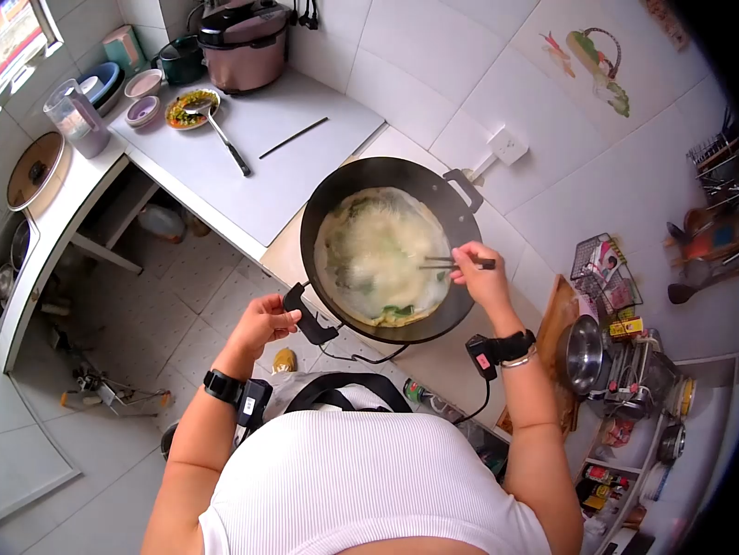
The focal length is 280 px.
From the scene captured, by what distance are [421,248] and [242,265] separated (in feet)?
3.178

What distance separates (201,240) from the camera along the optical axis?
1.221 meters

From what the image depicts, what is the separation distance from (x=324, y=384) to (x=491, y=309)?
0.266 m

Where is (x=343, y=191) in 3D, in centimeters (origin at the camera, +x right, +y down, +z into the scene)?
(-5.4, -19.0, 60.4)

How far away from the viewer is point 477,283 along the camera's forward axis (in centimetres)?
38.9

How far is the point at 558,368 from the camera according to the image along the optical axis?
71.3cm

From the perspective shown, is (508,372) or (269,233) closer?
(508,372)

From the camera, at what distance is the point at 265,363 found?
1186 mm

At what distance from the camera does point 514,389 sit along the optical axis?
35.8cm

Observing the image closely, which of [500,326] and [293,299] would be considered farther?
[293,299]

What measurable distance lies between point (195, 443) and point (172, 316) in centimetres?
110.2

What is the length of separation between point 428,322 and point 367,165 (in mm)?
393

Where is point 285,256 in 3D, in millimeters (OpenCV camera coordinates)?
(-190, -48, 624)

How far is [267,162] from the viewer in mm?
672

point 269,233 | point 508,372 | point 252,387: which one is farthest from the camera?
point 269,233

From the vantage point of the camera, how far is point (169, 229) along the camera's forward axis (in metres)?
1.050

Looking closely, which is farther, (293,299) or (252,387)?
(293,299)

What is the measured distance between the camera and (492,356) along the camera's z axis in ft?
1.213

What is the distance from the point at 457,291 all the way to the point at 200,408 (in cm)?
51.2

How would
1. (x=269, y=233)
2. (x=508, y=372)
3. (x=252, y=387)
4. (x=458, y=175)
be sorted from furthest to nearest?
(x=269, y=233) > (x=458, y=175) > (x=508, y=372) > (x=252, y=387)

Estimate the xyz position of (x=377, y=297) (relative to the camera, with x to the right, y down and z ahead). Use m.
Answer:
(0.016, 0.038, 0.540)

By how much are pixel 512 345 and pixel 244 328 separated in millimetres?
373

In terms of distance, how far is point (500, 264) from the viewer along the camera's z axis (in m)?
0.385
